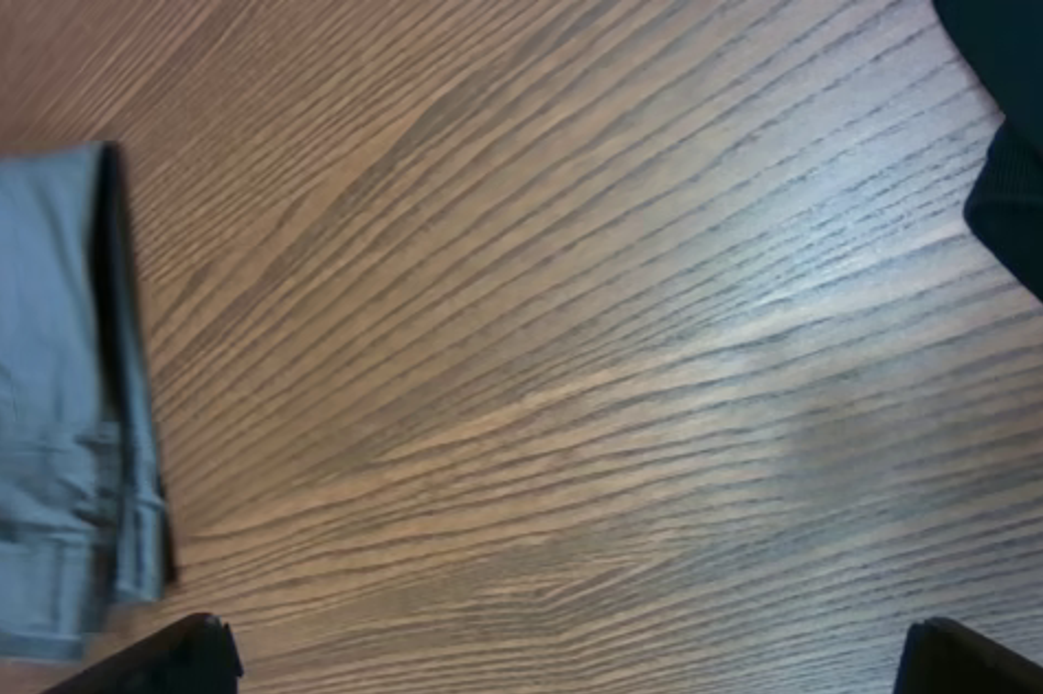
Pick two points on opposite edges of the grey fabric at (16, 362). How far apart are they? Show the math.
Actual size ≈ 30.8 cm
Edge pixels: (16, 159), (16, 655)
Apparent size = 655 − 159 = 496 px
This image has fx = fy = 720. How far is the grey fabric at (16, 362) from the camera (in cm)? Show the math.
Depth = focal length × actual size ÷ apparent size = 720 × 30.8 ÷ 496 = 44.7 cm
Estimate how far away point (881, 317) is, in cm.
21.5
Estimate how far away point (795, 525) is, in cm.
23.6
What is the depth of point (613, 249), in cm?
25.1
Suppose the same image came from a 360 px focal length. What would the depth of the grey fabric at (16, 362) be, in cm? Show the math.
Depth = focal length × actual size ÷ apparent size = 360 × 30.8 ÷ 496 = 22.4 cm
